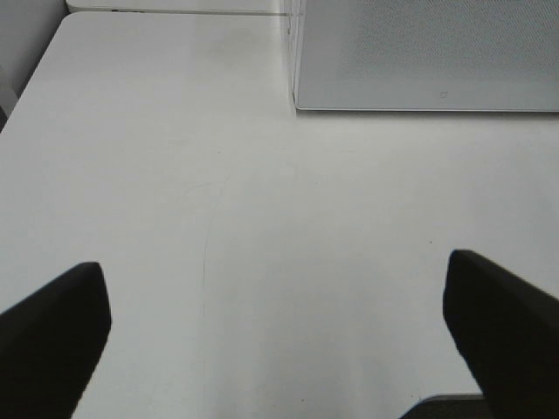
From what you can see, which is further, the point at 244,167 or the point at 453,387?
the point at 244,167

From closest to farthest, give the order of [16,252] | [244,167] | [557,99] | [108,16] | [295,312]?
[295,312] → [16,252] → [244,167] → [557,99] → [108,16]

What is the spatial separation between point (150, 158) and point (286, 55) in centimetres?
26.3

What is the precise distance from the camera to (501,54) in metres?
0.485

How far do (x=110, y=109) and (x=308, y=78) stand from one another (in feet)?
0.825

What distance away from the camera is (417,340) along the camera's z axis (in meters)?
0.364

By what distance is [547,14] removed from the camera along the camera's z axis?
1.471 feet

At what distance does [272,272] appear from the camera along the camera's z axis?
1.313 feet

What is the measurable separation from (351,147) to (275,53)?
21.3 centimetres

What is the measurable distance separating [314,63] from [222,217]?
20.4 cm

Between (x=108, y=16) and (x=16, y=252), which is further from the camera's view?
(x=108, y=16)

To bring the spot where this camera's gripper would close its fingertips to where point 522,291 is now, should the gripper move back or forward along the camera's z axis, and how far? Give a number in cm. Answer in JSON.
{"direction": "back", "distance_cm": 2.6}

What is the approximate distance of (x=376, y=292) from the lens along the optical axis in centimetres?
39.0

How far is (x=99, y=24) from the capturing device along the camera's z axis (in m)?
0.672

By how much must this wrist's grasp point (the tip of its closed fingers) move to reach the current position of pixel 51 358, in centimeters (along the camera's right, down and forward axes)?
(-4.9, 0.4, -2.7)

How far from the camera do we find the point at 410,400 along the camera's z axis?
1.094 ft

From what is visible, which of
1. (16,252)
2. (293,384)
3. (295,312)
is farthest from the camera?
(16,252)

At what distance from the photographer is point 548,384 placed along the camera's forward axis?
0.265ft

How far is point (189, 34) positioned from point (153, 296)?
433 mm

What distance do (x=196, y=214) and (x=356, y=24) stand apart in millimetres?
259

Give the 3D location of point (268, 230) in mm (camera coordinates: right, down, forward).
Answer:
(-9, 40, 431)

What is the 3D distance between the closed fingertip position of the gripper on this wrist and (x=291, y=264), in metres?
0.289

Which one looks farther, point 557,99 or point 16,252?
point 557,99

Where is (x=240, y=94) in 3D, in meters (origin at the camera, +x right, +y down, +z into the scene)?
(-0.049, -0.126, 0.569)

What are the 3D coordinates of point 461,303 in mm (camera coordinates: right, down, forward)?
(48, 29, 113)

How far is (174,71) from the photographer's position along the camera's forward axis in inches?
23.59

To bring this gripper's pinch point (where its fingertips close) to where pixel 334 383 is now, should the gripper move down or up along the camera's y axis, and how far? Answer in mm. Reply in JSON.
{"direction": "down", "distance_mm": 120}
